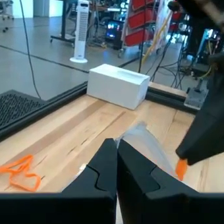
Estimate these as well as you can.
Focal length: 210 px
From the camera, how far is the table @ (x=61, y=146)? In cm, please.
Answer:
Maybe 42.5 cm.
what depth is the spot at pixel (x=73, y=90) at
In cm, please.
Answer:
63.6 cm from the camera.
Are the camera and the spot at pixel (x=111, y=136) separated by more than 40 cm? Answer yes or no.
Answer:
yes
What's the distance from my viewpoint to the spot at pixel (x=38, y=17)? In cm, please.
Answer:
507.4 cm or so.
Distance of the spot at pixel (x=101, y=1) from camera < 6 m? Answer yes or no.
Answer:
yes
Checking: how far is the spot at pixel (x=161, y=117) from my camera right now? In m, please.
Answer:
About 0.603 m.
